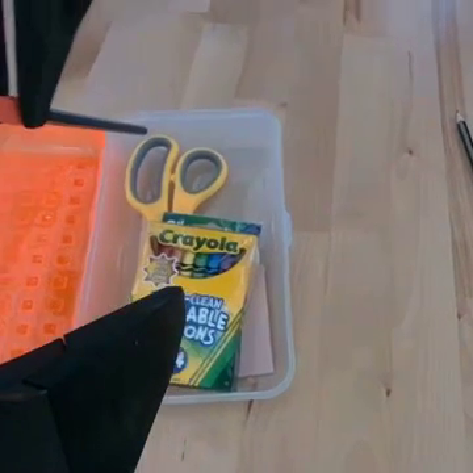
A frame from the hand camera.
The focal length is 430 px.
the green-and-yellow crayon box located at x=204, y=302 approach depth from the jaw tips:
133 millimeters
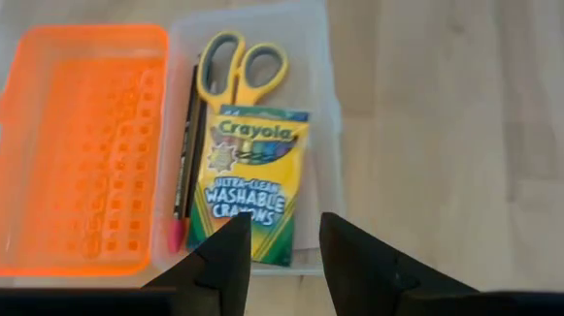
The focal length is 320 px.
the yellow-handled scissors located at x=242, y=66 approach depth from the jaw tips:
193 millimeters
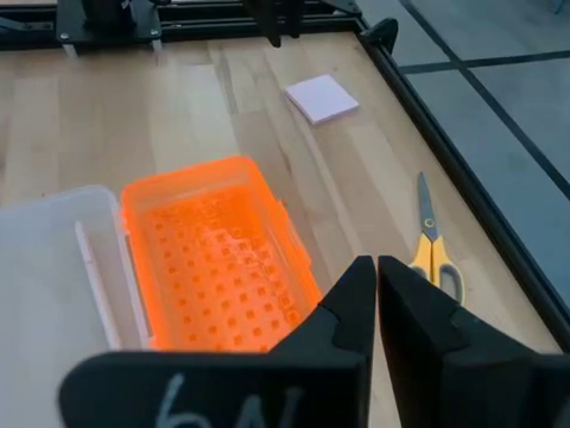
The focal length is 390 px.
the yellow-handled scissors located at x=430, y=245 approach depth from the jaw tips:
289 millimeters
